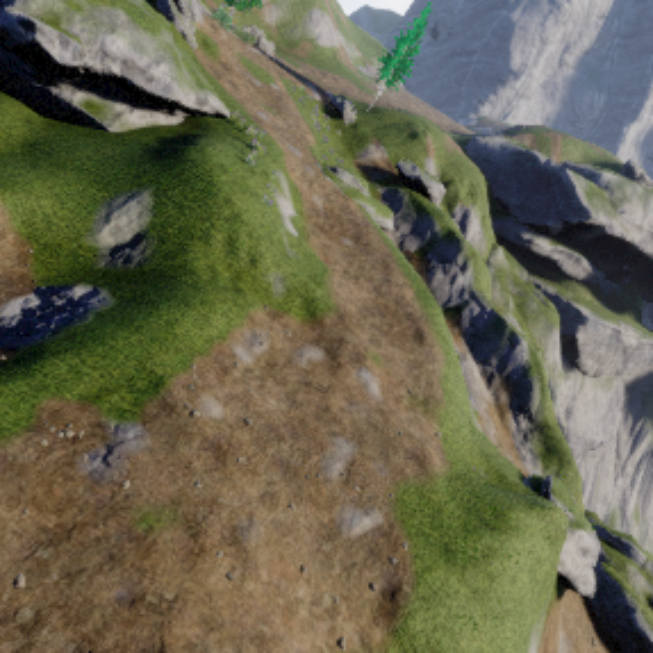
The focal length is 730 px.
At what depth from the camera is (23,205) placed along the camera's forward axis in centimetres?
2962

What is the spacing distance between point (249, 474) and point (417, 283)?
2033cm

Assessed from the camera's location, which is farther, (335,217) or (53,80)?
(335,217)

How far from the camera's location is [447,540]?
82.7 feet

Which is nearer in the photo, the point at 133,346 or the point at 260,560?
the point at 260,560

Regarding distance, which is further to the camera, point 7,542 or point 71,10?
point 71,10

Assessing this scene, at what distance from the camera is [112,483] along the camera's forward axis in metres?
20.5

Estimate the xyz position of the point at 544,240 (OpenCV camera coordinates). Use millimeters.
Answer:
(20282, -8312, 66695)

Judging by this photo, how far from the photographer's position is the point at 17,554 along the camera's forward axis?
17882 mm

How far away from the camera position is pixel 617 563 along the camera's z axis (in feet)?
131

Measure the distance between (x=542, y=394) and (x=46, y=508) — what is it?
1298 inches

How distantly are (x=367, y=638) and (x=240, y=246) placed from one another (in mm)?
16824

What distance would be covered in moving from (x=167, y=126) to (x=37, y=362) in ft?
65.9

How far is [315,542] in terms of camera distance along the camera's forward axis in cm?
2298

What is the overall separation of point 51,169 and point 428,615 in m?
23.6

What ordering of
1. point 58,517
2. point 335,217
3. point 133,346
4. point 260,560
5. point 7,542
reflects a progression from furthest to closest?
point 335,217 → point 133,346 → point 260,560 → point 58,517 → point 7,542

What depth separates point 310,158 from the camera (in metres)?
46.4

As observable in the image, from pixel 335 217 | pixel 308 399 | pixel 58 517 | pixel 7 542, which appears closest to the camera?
pixel 7 542

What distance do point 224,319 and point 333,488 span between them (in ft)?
25.8

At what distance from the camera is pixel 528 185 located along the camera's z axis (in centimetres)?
6773

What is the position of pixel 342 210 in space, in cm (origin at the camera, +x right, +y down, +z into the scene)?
(99, -719, 4335)

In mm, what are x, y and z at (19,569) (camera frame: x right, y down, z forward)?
(-6994, 5403, 17618)

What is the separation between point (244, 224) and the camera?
32.9m
